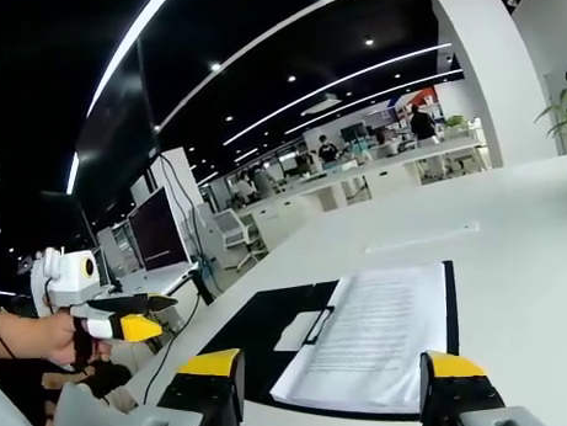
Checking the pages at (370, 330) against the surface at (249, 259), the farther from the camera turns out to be the surface at (249, 259).
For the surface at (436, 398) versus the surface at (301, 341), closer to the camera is the surface at (436, 398).
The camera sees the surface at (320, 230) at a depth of 103 cm.
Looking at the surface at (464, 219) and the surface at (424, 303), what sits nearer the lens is the surface at (424, 303).
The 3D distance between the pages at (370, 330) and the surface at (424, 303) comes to 9 cm.
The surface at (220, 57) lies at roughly 295 cm from the camera.
